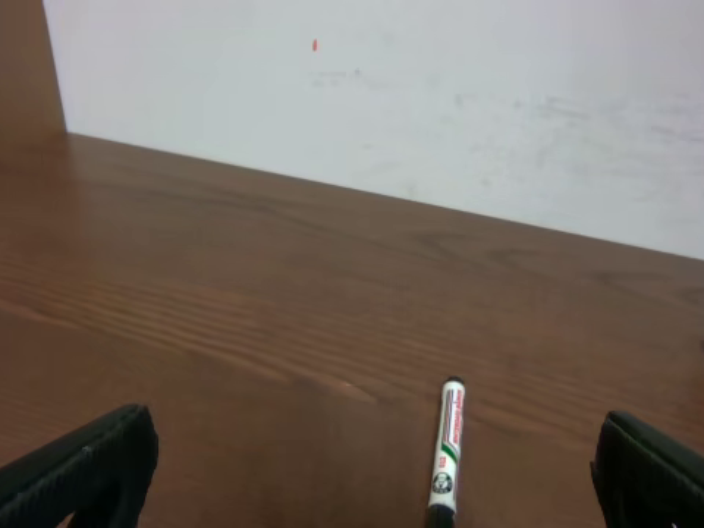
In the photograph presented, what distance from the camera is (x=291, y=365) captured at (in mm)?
350

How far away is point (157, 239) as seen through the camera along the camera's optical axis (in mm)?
496

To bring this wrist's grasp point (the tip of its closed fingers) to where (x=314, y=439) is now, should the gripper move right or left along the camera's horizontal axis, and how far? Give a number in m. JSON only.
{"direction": "left", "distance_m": 0.026}

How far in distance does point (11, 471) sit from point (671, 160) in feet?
2.055

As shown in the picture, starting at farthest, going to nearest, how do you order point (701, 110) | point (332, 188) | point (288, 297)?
point (332, 188) > point (701, 110) > point (288, 297)

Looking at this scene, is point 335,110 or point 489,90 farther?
point 335,110

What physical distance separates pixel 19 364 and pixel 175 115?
0.450m

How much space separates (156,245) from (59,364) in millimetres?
173

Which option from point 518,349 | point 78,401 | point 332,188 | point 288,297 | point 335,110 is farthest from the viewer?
point 332,188

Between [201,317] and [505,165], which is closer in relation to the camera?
[201,317]

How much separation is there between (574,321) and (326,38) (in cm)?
42.5

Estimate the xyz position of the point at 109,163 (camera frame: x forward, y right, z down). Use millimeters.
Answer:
(664, -331, -137)

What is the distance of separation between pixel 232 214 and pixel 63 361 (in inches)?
10.27

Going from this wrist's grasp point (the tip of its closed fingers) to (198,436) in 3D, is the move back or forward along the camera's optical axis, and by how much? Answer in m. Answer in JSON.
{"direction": "forward", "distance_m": 0.197}

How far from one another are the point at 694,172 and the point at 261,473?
55.0cm

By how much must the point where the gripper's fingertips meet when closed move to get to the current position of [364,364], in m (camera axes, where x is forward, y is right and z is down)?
(0.263, 0.006, 0.041)

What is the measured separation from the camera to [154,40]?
639 millimetres

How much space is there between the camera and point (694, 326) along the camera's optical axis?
43.9 cm

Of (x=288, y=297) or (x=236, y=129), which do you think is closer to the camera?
(x=288, y=297)

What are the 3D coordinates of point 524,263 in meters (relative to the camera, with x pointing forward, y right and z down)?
(0.517, 0.190, -0.001)

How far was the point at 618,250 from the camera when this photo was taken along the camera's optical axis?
56.7 centimetres

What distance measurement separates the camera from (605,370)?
0.376m

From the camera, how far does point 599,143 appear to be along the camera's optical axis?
0.533 metres

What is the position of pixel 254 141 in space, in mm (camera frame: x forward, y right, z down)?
(665, -134, -169)

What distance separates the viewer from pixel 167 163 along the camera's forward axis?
0.682 meters

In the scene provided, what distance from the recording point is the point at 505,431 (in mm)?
313

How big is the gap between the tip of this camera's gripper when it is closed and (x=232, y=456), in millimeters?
214
